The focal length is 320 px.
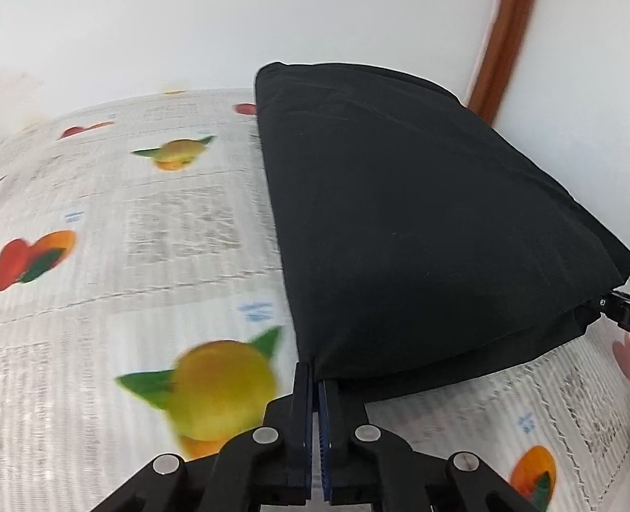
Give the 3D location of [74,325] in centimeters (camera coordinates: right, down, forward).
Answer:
(-13.3, 3.4, 13.6)

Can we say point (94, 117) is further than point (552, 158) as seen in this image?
No

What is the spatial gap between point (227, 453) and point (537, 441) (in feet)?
0.572

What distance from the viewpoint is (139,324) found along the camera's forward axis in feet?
0.481

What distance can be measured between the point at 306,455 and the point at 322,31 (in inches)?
21.78

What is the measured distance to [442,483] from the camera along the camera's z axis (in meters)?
0.056

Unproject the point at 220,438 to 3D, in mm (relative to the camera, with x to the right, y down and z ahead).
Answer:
(-41, 77, 116)

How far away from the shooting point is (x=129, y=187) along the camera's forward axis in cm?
22.8

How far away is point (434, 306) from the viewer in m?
0.127

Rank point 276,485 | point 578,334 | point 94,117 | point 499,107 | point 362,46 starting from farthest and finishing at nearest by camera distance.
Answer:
point 499,107, point 362,46, point 94,117, point 578,334, point 276,485

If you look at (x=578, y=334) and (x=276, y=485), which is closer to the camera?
(x=276, y=485)

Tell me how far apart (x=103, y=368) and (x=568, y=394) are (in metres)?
0.284

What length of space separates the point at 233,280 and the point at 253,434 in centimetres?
11.8

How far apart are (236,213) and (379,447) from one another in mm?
190

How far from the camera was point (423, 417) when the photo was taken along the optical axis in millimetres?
134

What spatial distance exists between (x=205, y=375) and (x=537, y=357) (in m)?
0.207

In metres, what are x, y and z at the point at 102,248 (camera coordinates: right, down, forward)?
(-0.140, -0.008, 0.177)

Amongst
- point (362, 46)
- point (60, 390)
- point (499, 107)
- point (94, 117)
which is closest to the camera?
point (60, 390)

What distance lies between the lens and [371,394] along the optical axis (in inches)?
5.04

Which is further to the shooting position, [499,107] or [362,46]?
[499,107]

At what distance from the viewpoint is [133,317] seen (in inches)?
5.84

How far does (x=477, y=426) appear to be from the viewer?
133 millimetres

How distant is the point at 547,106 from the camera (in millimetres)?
477
